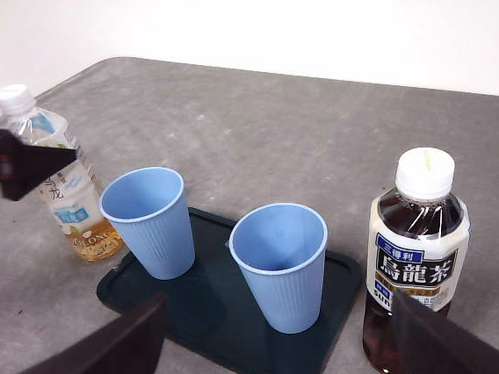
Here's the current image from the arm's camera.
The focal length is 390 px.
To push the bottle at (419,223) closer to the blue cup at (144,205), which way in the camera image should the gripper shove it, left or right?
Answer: left
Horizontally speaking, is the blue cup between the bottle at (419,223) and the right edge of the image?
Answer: no
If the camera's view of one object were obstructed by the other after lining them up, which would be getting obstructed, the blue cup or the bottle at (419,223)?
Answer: the blue cup
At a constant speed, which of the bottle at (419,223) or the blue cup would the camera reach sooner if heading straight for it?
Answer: the bottle
